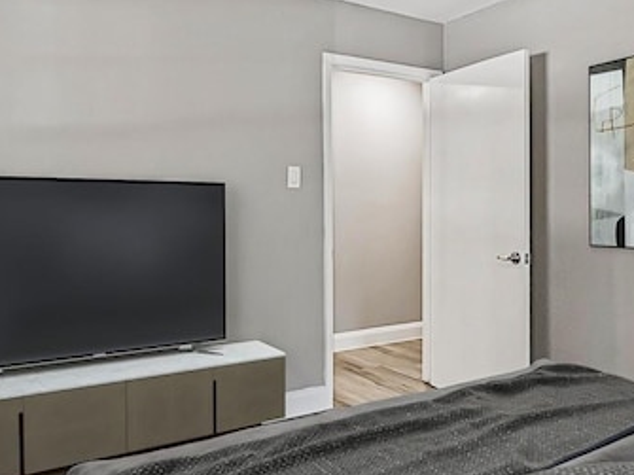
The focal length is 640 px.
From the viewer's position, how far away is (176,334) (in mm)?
3214

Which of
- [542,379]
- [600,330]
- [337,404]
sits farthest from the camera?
[337,404]

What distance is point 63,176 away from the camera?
305cm

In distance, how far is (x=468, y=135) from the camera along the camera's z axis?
4.05 metres

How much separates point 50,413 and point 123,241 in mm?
838

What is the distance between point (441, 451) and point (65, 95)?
2479 mm

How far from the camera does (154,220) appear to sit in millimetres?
3132

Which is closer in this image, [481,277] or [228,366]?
[228,366]

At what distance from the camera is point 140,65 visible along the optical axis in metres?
3.28

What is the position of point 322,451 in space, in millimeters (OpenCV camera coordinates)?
(13, 502, 1496)

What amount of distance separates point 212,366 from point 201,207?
31.8 inches

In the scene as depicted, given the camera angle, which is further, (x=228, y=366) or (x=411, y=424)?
(x=228, y=366)

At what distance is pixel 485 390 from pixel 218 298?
173cm

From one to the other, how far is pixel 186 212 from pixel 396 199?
313cm

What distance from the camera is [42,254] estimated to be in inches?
112

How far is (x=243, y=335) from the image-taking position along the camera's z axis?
3622 millimetres

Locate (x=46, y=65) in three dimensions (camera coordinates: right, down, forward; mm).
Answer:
(-1289, -819, 3018)

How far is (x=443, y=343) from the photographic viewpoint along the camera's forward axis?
4.30 metres

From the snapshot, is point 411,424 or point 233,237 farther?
point 233,237

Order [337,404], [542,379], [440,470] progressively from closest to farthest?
1. [440,470]
2. [542,379]
3. [337,404]

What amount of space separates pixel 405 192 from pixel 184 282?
3.29 m

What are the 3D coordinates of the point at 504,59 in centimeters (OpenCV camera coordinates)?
(109, -103, 370)

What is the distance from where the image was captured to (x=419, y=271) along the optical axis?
6.13 meters
